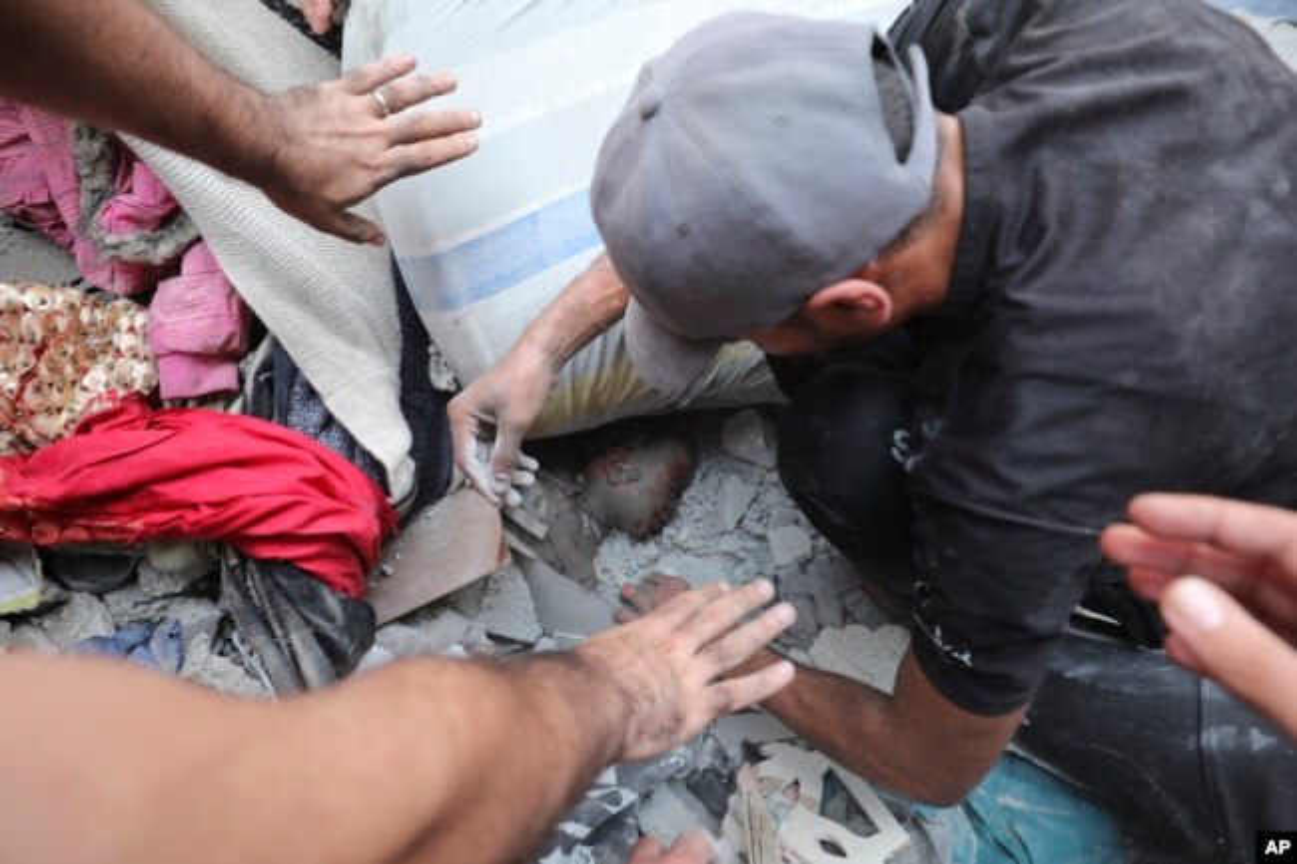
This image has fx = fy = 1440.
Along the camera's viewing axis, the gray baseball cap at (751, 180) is 87 cm out.
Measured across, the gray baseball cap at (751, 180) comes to 18 cm.
